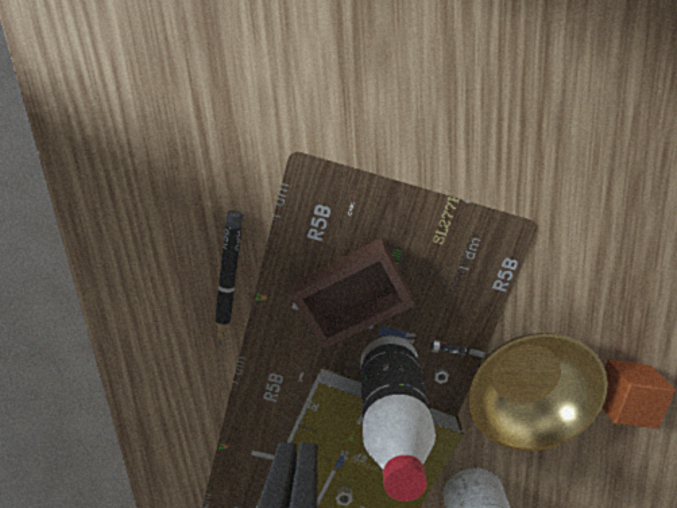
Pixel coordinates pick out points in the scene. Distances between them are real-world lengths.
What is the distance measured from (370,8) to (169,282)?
30.1cm

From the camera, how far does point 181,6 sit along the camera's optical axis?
1.336 ft

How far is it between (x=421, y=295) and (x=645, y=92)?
0.852 feet

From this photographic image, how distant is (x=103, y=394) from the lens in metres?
0.940

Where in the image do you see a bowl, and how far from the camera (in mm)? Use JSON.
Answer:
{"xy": [537, 391], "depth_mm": 511}

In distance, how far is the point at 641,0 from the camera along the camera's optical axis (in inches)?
15.55

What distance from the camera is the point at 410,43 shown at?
41.1 centimetres

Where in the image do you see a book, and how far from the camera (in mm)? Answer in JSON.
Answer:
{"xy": [348, 465], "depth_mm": 515}

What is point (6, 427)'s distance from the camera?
0.692 meters

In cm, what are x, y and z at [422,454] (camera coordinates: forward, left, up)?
(37.3, -6.3, -15.0)

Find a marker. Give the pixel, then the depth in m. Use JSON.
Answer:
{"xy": [228, 271], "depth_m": 0.465}

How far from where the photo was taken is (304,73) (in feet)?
1.381

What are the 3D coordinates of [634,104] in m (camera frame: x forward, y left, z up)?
(0.421, -0.251, 0.127)

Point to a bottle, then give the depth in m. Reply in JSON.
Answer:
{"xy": [397, 415], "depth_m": 0.386}

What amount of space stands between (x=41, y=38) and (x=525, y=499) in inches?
25.80

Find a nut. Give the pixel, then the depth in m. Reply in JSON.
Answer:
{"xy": [345, 493], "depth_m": 0.517}

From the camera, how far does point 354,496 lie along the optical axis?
529 millimetres

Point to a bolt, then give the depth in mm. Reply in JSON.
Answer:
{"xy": [447, 348], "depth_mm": 491}

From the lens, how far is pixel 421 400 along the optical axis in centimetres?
40.9
